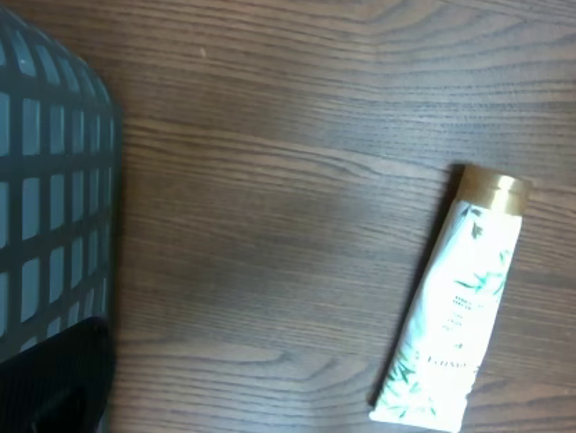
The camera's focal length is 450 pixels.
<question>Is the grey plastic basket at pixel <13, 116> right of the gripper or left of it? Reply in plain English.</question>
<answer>Aligning the TCP with the grey plastic basket at pixel <13, 116> requires a shift to the left.</answer>
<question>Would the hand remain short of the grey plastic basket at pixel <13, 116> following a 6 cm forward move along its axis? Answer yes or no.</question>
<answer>yes</answer>
